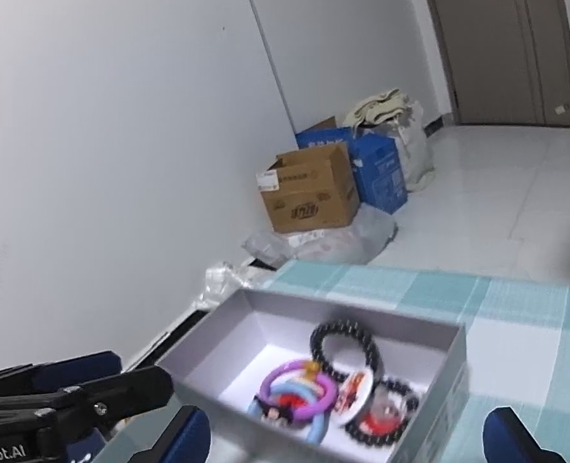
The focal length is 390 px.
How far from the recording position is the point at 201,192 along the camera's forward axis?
1168mm

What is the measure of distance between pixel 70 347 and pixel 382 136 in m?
1.259

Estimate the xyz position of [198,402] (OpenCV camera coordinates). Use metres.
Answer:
(-0.057, 0.104, 0.225)

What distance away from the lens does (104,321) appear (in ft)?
3.137

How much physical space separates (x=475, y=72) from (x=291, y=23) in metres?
1.373

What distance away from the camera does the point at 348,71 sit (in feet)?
5.457

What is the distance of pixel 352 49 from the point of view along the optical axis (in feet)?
5.475

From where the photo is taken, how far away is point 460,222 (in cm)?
124.1

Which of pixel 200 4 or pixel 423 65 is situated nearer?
pixel 200 4

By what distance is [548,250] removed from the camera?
3.096 feet

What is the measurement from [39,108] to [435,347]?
0.995 meters

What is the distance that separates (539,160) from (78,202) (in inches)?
71.75

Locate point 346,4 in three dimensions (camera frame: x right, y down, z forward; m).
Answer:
(0.237, -1.093, 1.618)

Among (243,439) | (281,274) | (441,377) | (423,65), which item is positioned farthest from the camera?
(423,65)

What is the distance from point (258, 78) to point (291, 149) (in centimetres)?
29.8

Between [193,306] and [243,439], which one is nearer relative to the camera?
[243,439]

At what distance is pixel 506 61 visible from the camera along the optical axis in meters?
1.941

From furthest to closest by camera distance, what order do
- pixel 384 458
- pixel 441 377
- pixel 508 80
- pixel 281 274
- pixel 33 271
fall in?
pixel 508 80 → pixel 33 271 → pixel 281 274 → pixel 384 458 → pixel 441 377

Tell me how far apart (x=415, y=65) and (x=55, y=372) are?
2.401 meters

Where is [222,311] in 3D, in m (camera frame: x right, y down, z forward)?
(-0.049, 0.059, 0.293)

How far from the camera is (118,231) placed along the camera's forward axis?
0.985m

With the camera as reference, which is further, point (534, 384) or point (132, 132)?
point (132, 132)

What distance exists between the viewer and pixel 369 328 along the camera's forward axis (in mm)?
237
